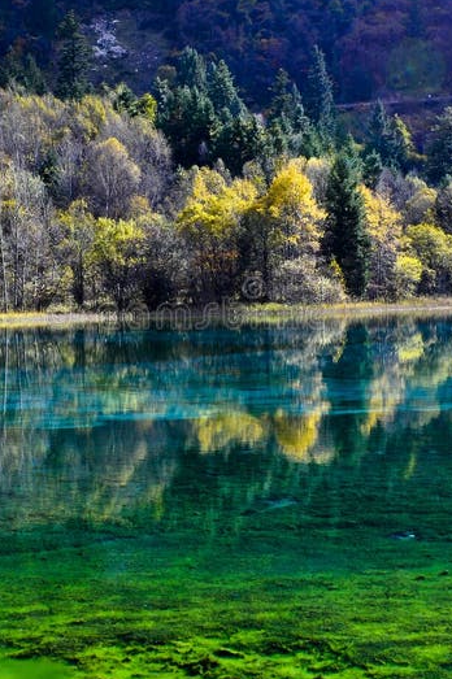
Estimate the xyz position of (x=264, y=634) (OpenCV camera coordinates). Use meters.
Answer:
(0.33, 2.53, 7.51)

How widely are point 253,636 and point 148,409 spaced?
50.8 feet

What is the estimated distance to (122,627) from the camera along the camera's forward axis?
25.3 ft

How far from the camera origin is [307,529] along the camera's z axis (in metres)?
11.3

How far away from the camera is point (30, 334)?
2102 inches

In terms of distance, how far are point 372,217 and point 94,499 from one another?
216ft

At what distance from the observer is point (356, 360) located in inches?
1380

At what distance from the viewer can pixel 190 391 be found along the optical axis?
85.6 feet

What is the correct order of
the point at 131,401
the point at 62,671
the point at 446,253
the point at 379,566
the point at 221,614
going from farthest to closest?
the point at 446,253, the point at 131,401, the point at 379,566, the point at 221,614, the point at 62,671

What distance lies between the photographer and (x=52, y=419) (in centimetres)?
2153

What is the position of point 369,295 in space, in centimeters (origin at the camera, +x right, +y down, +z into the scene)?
(1259, -392, 7570)

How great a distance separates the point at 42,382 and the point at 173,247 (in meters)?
38.7

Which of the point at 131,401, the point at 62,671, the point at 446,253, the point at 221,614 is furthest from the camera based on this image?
the point at 446,253

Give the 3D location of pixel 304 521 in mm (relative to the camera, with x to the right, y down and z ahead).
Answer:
(1051, 2438, 11682)

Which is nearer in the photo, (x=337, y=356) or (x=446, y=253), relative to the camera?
(x=337, y=356)

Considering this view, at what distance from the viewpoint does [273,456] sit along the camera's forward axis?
16425 millimetres

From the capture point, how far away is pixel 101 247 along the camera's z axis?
66.5 m

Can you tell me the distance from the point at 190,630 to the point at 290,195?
197 feet

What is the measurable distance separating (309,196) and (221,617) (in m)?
61.4

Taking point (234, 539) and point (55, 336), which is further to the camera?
point (55, 336)

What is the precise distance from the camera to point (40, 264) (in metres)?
68.0

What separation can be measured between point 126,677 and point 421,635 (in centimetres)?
258
